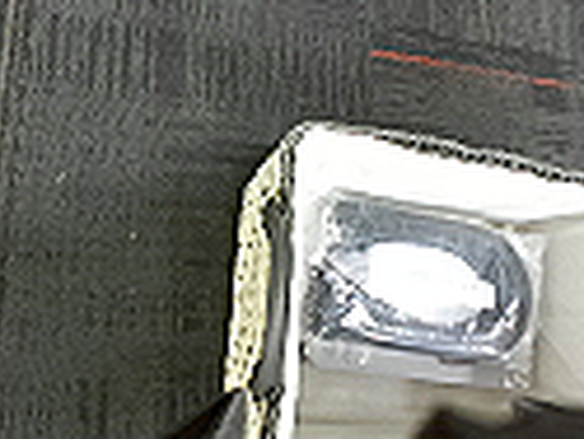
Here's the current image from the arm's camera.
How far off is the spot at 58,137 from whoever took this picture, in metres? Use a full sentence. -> The range from the camera to the spot at 58,137 is 0.441 m.
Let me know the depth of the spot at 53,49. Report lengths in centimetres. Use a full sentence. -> The spot at 53,49 sits 45.6 cm from the camera.
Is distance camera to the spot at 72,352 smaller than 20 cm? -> no
